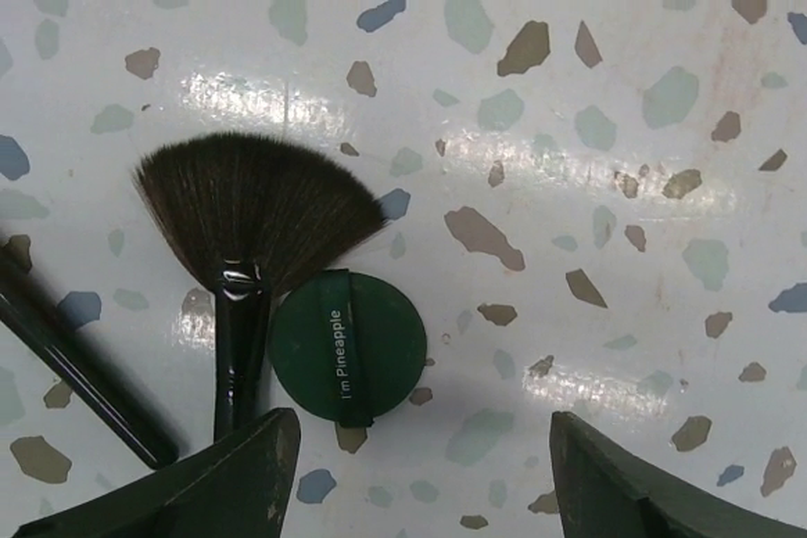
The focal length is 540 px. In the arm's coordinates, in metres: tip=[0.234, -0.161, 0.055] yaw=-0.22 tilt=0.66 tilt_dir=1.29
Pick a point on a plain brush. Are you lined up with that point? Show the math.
Plain brush: pixel (83, 375)
Spot straight below the gripper: (421, 384)
Gap right in the image ≈ -0.110 m
Gap up in the image ≈ 0.006 m
Image right, in the arm's axes = (cos(yaw), sin(yaw)) = (cos(-0.22), sin(-0.22)) = (0.976, -0.218)
Image up, in the arm's axes = (-sin(yaw), cos(yaw)) = (0.218, 0.976)
Move = gap right × image right + gap up × image up = -0.110 × (0.976, -0.218) + 0.006 × (0.218, 0.976) = (-0.106, 0.030) m
Target = tip + move = (0.234, -0.161) + (-0.106, 0.030) = (0.128, -0.131) m
Distance to move = √((-0.106)² + 0.030²) = 0.110 m
Lined up (within 0.02 m)? 0.110 ≥ 0.02, so no
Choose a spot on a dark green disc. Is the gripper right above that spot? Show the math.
Dark green disc: pixel (347, 347)
Spot straight below the gripper: (421, 384)
Gap right in the image ≈ -0.024 m
Gap up in the image ≈ 0.016 m
Image right, in the arm's axes = (cos(yaw), sin(yaw)) = (cos(-0.22), sin(-0.22)) = (0.976, -0.218)
Image up, in the arm's axes = (-sin(yaw), cos(yaw)) = (0.218, 0.976)
Move = gap right × image right + gap up × image up = -0.024 × (0.976, -0.218) + 0.016 × (0.218, 0.976) = (-0.020, 0.021) m
Target = tip + move = (0.234, -0.161) + (-0.020, 0.021) = (0.214, -0.140) m
Distance to move = √((-0.020)² + 0.021²) = 0.029 m
Lined up (within 0.02 m)? 0.029 ≥ 0.02, so no
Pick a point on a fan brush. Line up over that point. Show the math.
Fan brush: pixel (250, 235)
Spot straight below the gripper: (421, 384)
Gap right in the image ≈ -0.054 m
Gap up in the image ≈ 0.052 m
Image right, in the arm's axes = (cos(yaw), sin(yaw)) = (cos(-0.22), sin(-0.22)) = (0.976, -0.218)
Image up, in the arm's axes = (-sin(yaw), cos(yaw)) = (0.218, 0.976)
Move = gap right × image right + gap up × image up = -0.054 × (0.976, -0.218) + 0.052 × (0.218, 0.976) = (-0.041, 0.063) m
Target = tip + move = (0.234, -0.161) + (-0.041, 0.063) = (0.193, -0.098) m
Distance to move = √((-0.041)² + 0.063²) = 0.075 m
Lined up before moving (within 0.02 m)? 0.075 ≥ 0.02, so no
